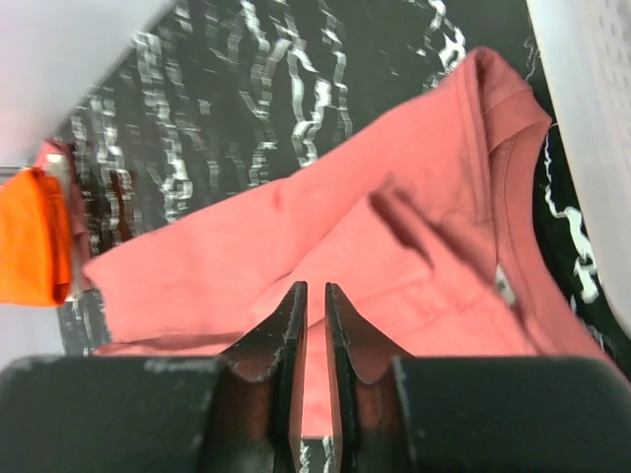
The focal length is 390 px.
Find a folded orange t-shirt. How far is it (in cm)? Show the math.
Pixel: (30, 236)
Endpoints: (35, 168), (35, 306)
Size in pixels = 306 - 168 = 138 px
Actual size ≈ 21.3 cm
Distance from the camera = focal length · actual size / size in pixels = 390 · 21.3 / 138 = 60.2 cm
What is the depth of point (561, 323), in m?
0.211
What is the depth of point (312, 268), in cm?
29.2
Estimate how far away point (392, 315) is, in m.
0.276
